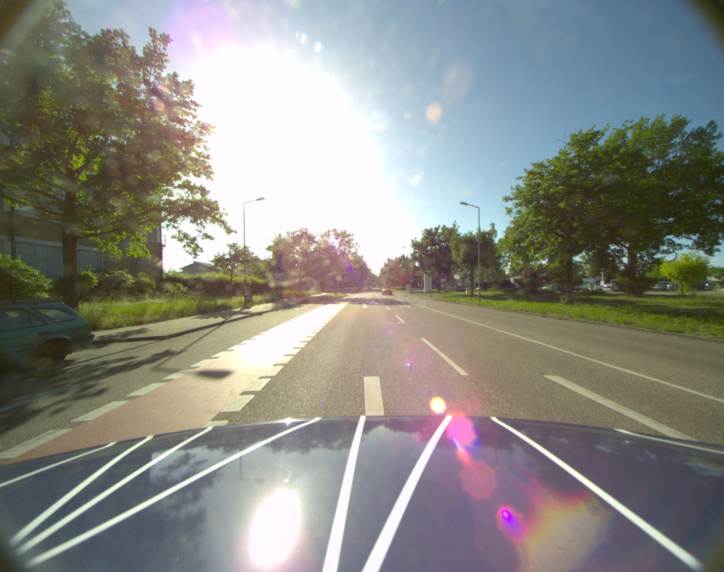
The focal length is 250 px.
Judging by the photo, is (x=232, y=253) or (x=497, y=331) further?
(x=232, y=253)

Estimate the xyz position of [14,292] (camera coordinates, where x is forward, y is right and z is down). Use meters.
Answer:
(10.17, -13.95, 0.13)

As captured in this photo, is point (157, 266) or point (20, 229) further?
point (157, 266)

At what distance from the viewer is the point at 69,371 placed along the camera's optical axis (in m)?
5.68

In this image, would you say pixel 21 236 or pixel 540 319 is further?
pixel 21 236

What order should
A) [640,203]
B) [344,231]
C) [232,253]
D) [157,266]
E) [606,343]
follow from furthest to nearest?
[344,231], [157,266], [232,253], [640,203], [606,343]

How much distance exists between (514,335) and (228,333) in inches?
413

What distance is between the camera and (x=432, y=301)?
27.5m

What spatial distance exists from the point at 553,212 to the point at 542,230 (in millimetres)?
1331

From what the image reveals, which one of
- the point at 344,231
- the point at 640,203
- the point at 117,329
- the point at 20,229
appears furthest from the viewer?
the point at 344,231

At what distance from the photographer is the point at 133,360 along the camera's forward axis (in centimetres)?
647

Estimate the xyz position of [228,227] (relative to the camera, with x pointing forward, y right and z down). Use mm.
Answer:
(15165, -8060, -3650)

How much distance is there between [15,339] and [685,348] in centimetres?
1583

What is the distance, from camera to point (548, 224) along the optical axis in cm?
1338

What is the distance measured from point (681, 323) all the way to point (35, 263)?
32.4 m

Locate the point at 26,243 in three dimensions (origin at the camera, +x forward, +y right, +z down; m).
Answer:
(15.18, -20.14, -2.67)

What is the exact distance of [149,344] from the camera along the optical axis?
815cm

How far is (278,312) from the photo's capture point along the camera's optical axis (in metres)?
17.4

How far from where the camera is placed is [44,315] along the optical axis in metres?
5.51

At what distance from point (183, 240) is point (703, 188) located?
29.9 metres

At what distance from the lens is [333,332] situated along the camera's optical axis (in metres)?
9.42

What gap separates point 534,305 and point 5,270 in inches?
1054

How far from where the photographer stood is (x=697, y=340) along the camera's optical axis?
7.56 meters
